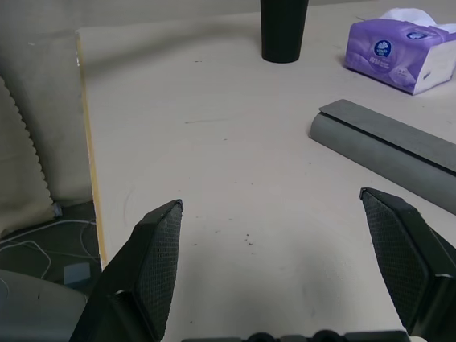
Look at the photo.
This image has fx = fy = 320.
- the purple tissue box width (millimeters): 85
- the purple tissue box depth (from camera) (millimeters): 390
- the purple tissue box size along longest axis (millimeters): 147
